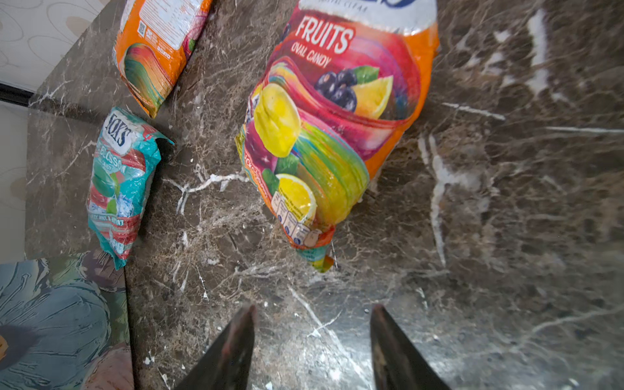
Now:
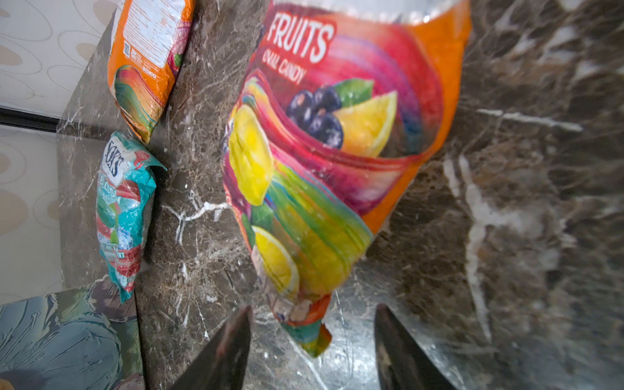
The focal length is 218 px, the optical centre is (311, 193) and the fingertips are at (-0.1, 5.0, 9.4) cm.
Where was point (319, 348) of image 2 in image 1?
[324, 268]
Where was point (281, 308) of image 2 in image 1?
[299, 234]
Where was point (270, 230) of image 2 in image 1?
[295, 174]
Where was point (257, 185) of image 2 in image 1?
[285, 141]
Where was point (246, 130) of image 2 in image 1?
[274, 102]
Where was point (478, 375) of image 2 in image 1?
[436, 291]
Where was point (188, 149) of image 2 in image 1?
[195, 126]
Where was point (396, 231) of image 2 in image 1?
[382, 191]
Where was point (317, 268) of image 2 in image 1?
[330, 199]
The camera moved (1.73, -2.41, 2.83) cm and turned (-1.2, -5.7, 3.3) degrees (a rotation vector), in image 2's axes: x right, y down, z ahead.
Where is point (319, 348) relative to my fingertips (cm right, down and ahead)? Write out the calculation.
Match in image 1: (324, 268)
Lens distortion: small
Corrected for the turn = (324, 268) rotated by (1.2, 5.7, -3.3) degrees = (350, 262)
Parallax in y = 262 - 348 = -86 px
Pixels from centre = 262 - 193 = 69 px
Depth = (focal length · move down - pixels from centre · move ahead) / parallax = (218 · (-2.41) - 69 · 2.83) / (-86) = (-525.38 - 195.27) / (-86) = -720.65 / (-86) = 8.4 cm
Right of the camera ≈ 0.3 cm
Down from the camera ≈ 5.6 cm
Offset = (right, down, depth) - fingertips = (0.3, 5.6, 8.4) - (-0.1, 5.0, 9.4) = (0.4, 0.6, -1.0) cm
Between the fingers? yes
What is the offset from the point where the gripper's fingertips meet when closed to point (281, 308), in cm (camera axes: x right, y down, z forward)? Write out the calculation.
Match in image 1: (299, 234)
Lens distortion: small
Corrected for the turn = (299, 234) rotated by (1.2, 5.7, -3.3) degrees = (323, 229)
Parallax in y = 229 - 308 = -79 px
Pixels from centre = 229 - 193 = 36 px
Depth = (focal length · move down - pixels from centre · move ahead) / parallax = (218 · (-2.41) - 36 · 2.83) / (-79) = (-525.38 - 101.88) / (-79) = -627.26 / (-79) = 7.9 cm
Right of the camera ≈ -1.1 cm
Down from the camera ≈ 3.9 cm
Offset = (right, down, depth) - fingertips = (-1.1, 3.9, 7.9) - (-0.1, 5.0, 9.4) = (-1.0, -1.1, -1.5) cm
Between the fingers? maybe
